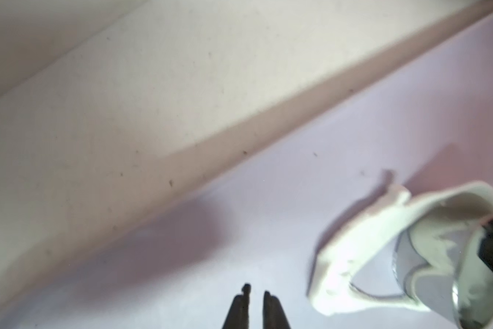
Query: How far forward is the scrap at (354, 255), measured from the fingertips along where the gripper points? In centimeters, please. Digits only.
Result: 4.7
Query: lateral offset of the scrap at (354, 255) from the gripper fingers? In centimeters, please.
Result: 6.0 right
